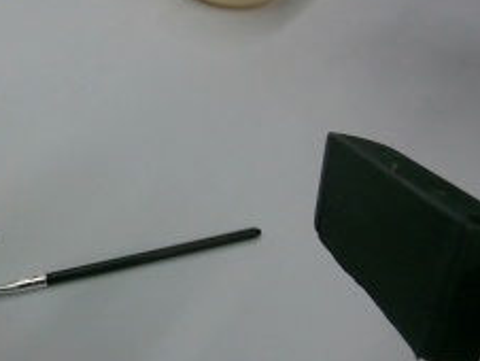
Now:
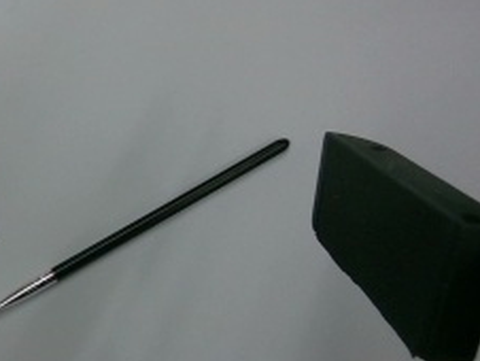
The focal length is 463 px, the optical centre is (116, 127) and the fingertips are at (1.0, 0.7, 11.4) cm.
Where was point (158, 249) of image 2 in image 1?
[145, 282]
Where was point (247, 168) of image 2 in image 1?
[225, 241]
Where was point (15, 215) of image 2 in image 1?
[15, 231]
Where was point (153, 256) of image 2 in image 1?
[140, 286]
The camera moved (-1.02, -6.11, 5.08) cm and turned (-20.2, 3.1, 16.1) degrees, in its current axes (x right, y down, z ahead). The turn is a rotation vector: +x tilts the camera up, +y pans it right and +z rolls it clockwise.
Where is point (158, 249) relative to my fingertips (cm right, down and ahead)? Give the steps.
Same point in image 1: (145, 282)
Lens distortion: small
Without the rotation = (145, 282) rotated by (20.2, -3.1, -16.1) degrees = (137, 105)
Parallax in y = 105 - 249 = -144 px
Pixels from centre = 105 - 127 = -22 px
Depth = (focal length * move down - pixels from centre * move ahead) / parallax = (463 * (-6.11) - (-22) * 5.08) / (-144) = (-2828.93 - (-111.76)) / (-144) = -2717.17 / (-144) = 18.9 cm
Right of the camera = (x - centre x) * depth / focal length = (158 - 116) * 18.9 / 463 = 1.7 cm
Down from the camera = (y - centre y) * depth / focal length = (249 - 127) * 18.9 / 463 = 5.0 cm
From the fingertips = (right, down, depth) - fingertips = (1.7, 5.0, 18.9) - (1.0, 0.7, 11.4) = (0.7, 4.3, 7.5) cm
Between the fingers? no
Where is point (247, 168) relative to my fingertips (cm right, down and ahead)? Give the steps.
Same point in image 1: (225, 241)
Lens distortion: small
Without the rotation = (225, 241) rotated by (20.2, -3.1, -16.1) degrees = (202, 47)
Parallax in y = 47 - 168 = -121 px
Pixels from centre = 47 - 127 = -80 px
Depth = (focal length * move down - pixels from centre * move ahead) / parallax = (463 * (-6.11) - (-80) * 5.08) / (-121) = (-2828.93 - (-406.4)) / (-121) = -2422.53 / (-121) = 20.0 cm
Right of the camera = (x - centre x) * depth / focal length = (247 - 116) * 20.0 / 463 = 5.7 cm
Down from the camera = (y - centre y) * depth / focal length = (168 - 127) * 20.0 / 463 = 1.8 cm
From the fingertips = (right, down, depth) - fingertips = (5.7, 1.8, 20.0) - (1.0, 0.7, 11.4) = (4.7, 1.1, 8.6) cm
Between the fingers? no
